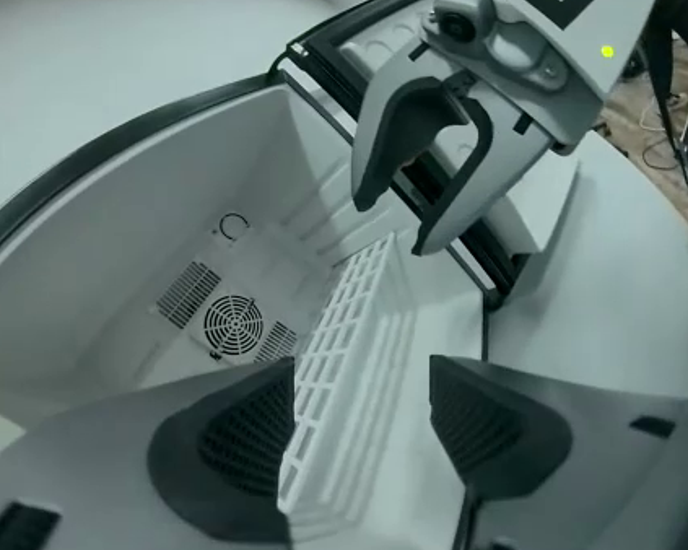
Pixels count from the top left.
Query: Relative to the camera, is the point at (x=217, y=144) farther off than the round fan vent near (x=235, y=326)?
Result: No.
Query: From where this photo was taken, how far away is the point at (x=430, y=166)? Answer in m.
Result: 0.259 m.
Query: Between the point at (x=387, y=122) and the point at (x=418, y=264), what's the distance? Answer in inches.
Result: 10.6 in.
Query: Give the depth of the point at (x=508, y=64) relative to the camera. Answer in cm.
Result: 6.7 cm.
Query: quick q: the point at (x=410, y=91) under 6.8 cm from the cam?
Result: No.
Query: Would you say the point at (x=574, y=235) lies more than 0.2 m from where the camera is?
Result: Yes.
